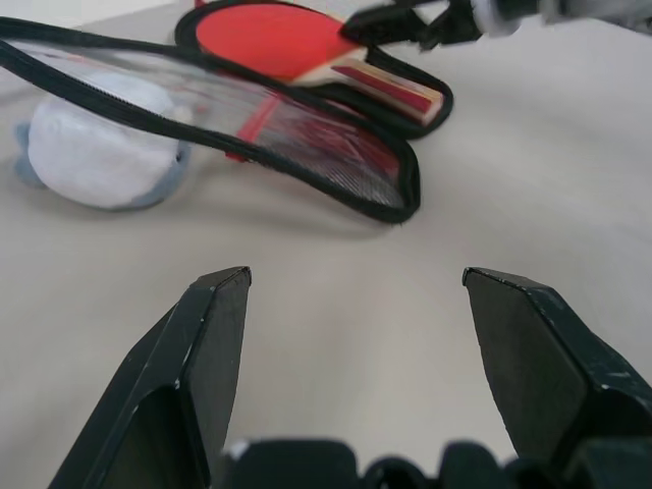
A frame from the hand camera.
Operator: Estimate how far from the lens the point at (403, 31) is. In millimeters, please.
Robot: 323
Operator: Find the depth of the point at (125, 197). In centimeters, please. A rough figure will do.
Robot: 21
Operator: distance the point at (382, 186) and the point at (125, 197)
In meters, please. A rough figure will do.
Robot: 0.15
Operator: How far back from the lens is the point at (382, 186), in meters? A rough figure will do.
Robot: 0.26
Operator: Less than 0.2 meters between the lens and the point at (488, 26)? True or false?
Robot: False.
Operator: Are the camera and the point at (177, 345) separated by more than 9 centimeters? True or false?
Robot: False.
